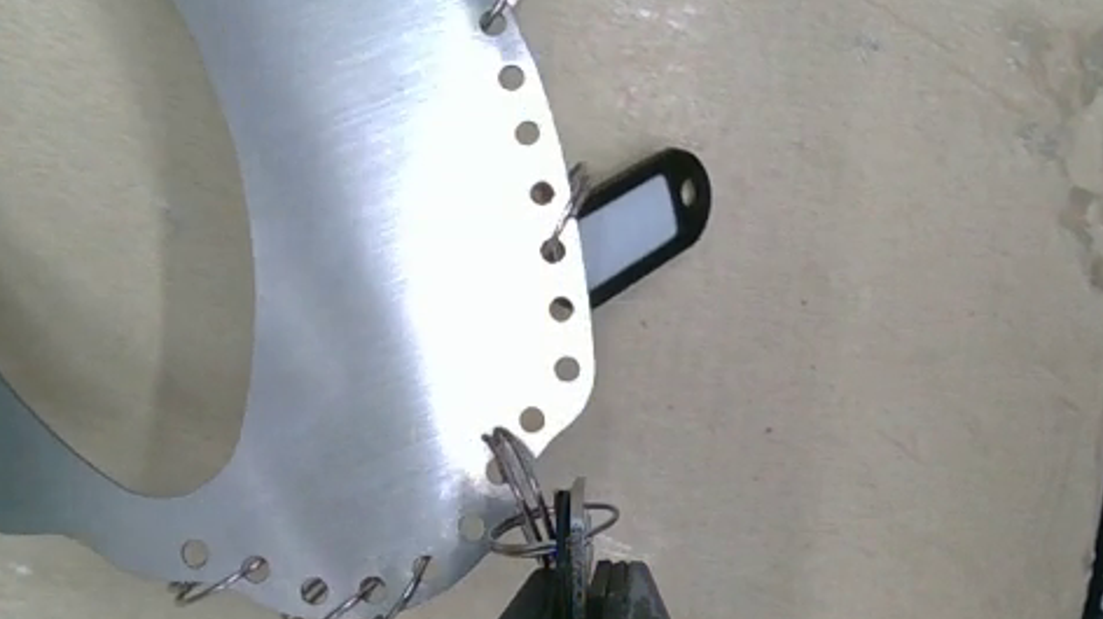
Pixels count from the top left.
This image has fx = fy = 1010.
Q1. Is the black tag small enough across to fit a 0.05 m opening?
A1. yes

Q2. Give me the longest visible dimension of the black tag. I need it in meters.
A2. 0.033

